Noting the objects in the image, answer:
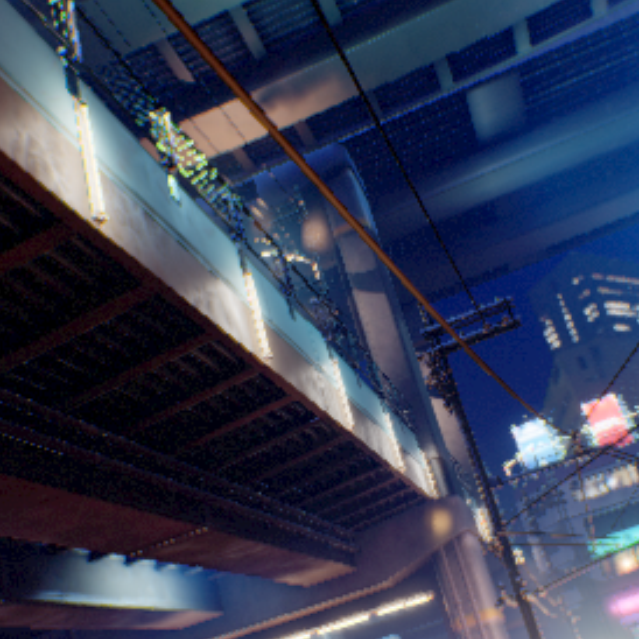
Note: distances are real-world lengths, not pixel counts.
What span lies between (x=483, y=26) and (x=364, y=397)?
14100 millimetres

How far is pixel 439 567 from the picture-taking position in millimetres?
25841

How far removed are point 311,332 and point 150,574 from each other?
11.3 metres

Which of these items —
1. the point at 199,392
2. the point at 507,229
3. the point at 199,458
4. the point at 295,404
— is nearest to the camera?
the point at 199,392

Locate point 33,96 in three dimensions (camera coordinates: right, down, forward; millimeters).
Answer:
(-3245, -2505, 9308)

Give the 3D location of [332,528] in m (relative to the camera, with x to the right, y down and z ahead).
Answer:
(0.49, 7.06, 24.45)

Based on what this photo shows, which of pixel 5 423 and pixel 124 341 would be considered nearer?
pixel 5 423

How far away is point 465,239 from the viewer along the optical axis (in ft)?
139

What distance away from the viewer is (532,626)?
11.5m

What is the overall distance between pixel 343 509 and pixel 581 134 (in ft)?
70.2

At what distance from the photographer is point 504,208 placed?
41081 millimetres

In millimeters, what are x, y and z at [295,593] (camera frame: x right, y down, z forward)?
(-848, 10175, 26774)

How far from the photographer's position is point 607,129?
35023mm

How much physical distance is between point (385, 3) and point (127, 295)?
1936 centimetres

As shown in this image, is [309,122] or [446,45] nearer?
[446,45]

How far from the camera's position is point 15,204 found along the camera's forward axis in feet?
30.8

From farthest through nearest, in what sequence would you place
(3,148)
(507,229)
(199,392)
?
1. (507,229)
2. (199,392)
3. (3,148)

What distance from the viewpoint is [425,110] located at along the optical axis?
34.0 metres

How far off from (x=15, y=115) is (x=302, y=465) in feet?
43.3

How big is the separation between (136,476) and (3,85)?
7.81m

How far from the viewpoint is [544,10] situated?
28.9 metres

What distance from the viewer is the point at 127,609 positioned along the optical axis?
74.5 ft

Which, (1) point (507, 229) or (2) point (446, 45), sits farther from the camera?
(1) point (507, 229)
